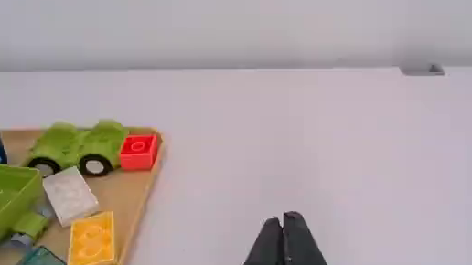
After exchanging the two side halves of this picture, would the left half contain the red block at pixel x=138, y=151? no
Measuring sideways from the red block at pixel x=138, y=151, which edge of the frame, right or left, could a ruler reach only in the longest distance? right
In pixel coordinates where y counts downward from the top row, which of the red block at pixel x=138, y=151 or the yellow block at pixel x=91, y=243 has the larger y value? the yellow block
